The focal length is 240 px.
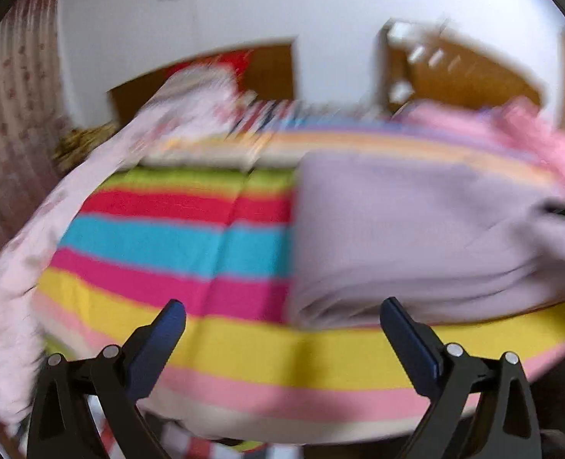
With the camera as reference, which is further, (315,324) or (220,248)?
(220,248)

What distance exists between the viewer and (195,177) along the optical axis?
0.321 meters

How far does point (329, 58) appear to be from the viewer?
49.06 inches

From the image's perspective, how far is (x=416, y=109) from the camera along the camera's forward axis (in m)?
1.050

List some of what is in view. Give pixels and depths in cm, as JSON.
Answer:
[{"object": "striped bed sheet", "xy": [216, 343], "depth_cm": 14.4}]

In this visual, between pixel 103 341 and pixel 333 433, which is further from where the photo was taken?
pixel 103 341

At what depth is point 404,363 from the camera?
7.8 cm

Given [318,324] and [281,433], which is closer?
[281,433]

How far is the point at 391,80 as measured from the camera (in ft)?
3.960

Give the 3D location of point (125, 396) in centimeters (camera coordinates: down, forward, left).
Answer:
(4.6, 4.3, 4.4)

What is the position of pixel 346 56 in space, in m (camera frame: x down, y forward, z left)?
(-1.145, 1.222, -0.416)

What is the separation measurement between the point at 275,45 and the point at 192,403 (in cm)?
167.9

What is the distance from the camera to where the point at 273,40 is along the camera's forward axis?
1.176 meters

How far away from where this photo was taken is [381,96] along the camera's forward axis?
137.7cm

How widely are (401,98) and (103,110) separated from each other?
232.1 centimetres

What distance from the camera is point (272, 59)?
1249 millimetres

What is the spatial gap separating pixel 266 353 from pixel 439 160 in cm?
39.2

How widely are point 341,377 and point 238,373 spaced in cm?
6.3
